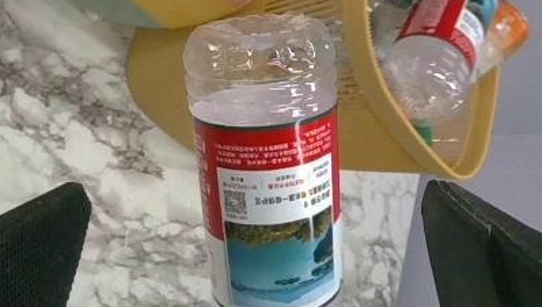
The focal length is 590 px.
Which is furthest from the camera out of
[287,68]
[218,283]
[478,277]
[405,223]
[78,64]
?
[405,223]

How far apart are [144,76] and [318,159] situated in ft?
1.265

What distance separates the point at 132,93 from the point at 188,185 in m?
0.125

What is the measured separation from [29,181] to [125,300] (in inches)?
6.30

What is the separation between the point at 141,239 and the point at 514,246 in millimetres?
552

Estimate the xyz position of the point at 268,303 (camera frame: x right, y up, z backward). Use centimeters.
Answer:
(-0.1, -6.4, -25.8)

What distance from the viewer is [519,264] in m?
0.093

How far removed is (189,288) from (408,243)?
525 millimetres

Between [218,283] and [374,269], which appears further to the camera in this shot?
[374,269]

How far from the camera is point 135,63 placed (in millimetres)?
596

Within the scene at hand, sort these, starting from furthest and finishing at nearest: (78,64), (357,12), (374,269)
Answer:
(374,269) > (78,64) > (357,12)

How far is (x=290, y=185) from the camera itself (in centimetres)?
23.8

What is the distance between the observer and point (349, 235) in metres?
0.923

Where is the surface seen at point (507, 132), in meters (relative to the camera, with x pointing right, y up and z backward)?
(0.437, 0.040, -1.077)

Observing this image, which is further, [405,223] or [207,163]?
[405,223]

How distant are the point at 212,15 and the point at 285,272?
297 millimetres

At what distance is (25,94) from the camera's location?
20.61 inches

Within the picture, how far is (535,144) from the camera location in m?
1.051

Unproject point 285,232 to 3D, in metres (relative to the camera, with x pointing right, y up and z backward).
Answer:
(0.006, -0.032, -0.245)

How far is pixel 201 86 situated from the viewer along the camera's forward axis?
9.36 inches

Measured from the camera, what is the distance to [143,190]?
2.036ft

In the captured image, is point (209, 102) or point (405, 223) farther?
point (405, 223)

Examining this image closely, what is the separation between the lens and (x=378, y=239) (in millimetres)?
987
